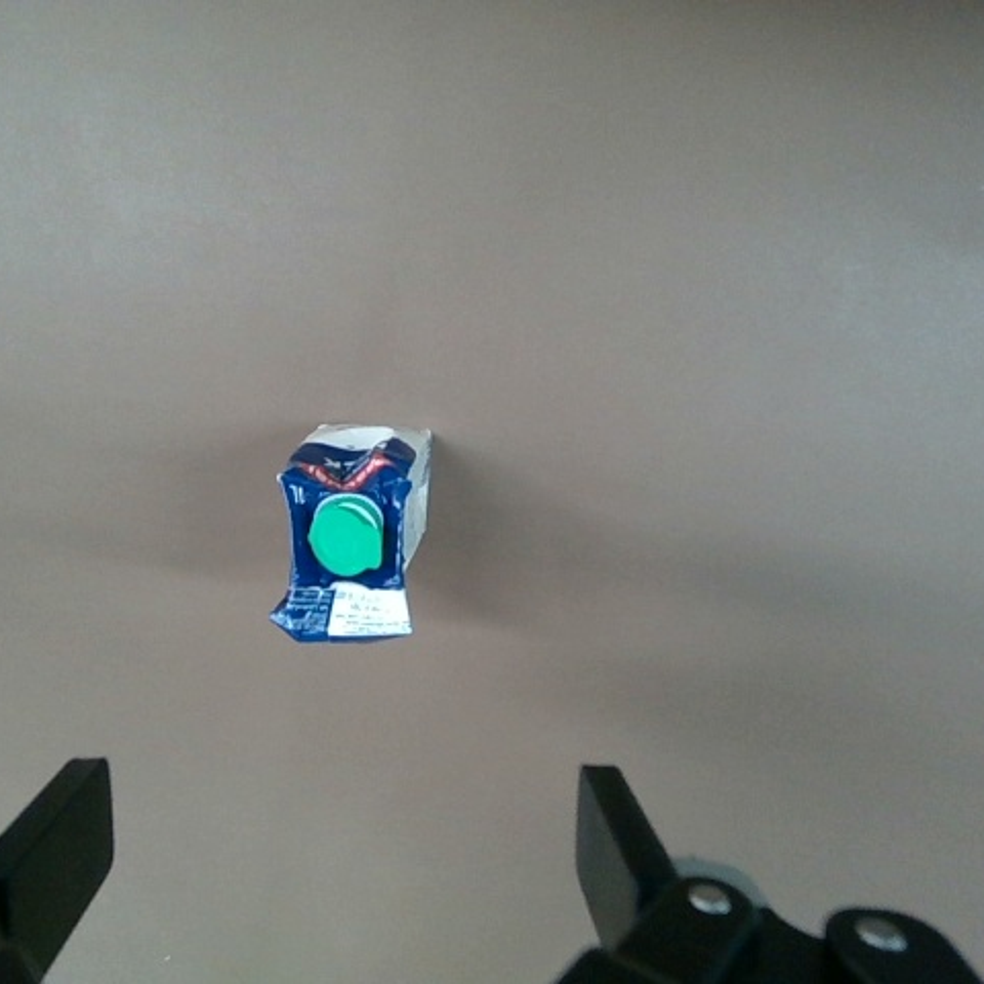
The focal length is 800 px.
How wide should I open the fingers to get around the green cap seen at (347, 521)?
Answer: 3.3 centimeters.
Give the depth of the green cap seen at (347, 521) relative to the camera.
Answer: 33.3 centimeters.
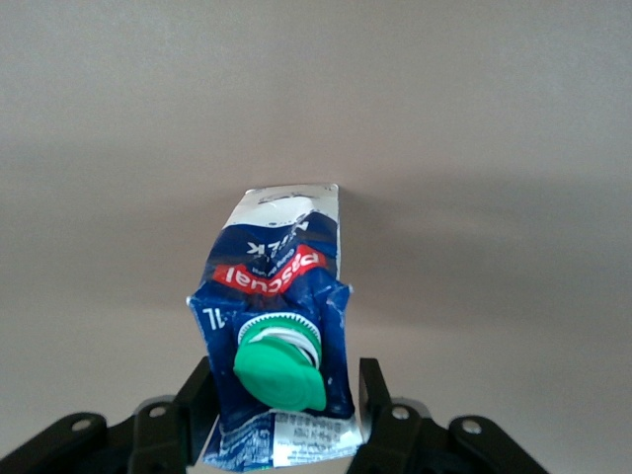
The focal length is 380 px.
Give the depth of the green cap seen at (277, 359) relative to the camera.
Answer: 13.3 centimeters.
